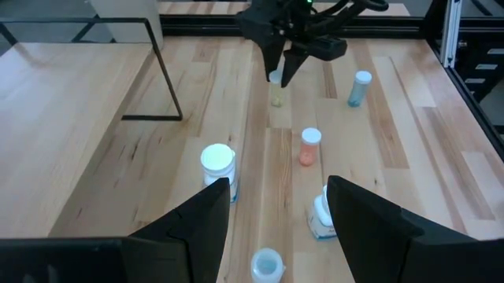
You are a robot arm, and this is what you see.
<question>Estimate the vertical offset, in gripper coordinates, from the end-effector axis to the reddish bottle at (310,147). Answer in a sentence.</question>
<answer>Move the gripper 6.9 centimeters down.</answer>
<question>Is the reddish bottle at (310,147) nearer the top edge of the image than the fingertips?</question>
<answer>Yes.</answer>
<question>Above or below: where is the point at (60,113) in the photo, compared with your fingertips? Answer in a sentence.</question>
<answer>In the photo, the point at (60,113) is above the fingertips.</answer>
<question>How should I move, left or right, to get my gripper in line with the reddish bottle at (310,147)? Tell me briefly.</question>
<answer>Right, as far as I can tell.</answer>
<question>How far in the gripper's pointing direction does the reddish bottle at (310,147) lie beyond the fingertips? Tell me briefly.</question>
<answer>23.3 centimeters along the approach axis.</answer>
